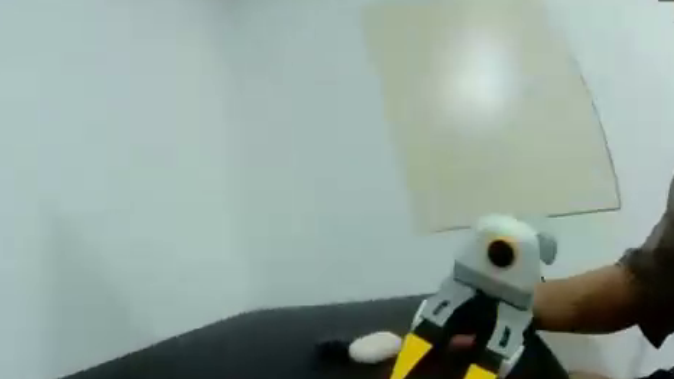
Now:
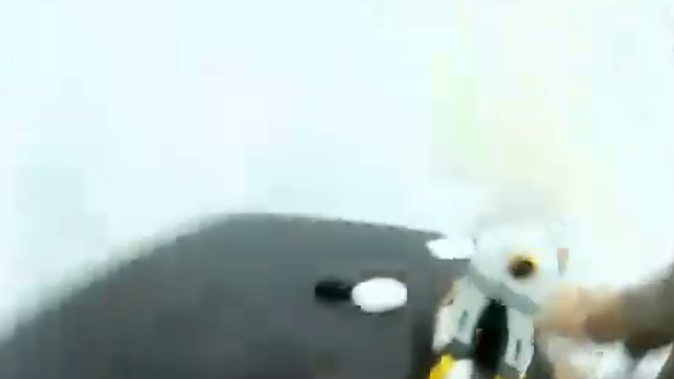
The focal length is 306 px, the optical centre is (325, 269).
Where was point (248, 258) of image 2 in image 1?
[256, 336]
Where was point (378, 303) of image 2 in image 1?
[373, 351]
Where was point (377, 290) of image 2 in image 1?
[373, 341]
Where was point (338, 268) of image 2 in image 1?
[338, 334]
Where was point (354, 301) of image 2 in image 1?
[350, 354]
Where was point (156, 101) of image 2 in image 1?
[165, 201]
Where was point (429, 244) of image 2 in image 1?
hidden
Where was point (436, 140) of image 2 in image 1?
[423, 208]
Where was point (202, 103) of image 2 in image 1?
[208, 204]
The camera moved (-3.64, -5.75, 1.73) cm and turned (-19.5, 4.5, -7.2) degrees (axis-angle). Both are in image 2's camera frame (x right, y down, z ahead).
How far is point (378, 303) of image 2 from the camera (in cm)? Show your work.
Match in image 1: (373, 351)
Lens distortion: small
With the camera's turn undone = (373, 351) rotated by (19.5, -4.5, 7.2) degrees = (344, 249)
Shift in y = 249 − 303 = -54 px
Pixels from centre = 249 − 269 = -20 px
Depth = (focal length × move down − pixels from centre × move ahead) ÷ shift = (306 × (-5.75) − (-20) × 1.73) ÷ (-54) = (-1759.5 − (-34.6)) ÷ (-54) = -1724.9 ÷ (-54) = 31.9 cm
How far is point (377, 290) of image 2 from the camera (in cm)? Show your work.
Match in image 1: (373, 341)
Lens distortion: small
With the camera's turn undone = (373, 341) rotated by (19.5, -4.5, 7.2) degrees = (345, 239)
Shift in y = 239 − 290 = -51 px
Pixels from centre = 239 − 269 = -30 px
Depth = (focal length × move down − pixels from centre × move ahead) ÷ shift = (306 × (-5.75) − (-30) × 1.73) ÷ (-51) = (-1759.5 − (-51.9)) ÷ (-51) = -1707.6 ÷ (-51) = 33.5 cm
